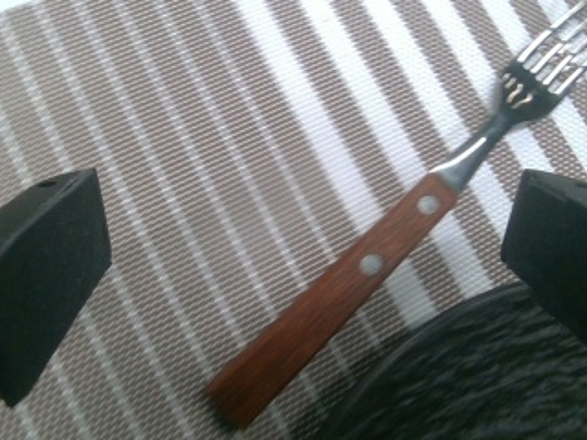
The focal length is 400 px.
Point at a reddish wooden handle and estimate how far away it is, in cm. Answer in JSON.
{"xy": [263, 369], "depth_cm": 11.4}
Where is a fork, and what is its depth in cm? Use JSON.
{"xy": [542, 76], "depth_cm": 15.0}
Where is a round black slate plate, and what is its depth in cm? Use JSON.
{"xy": [492, 374], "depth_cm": 11.2}
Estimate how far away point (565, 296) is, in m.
0.08
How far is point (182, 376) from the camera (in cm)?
11.6
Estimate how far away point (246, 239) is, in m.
0.13
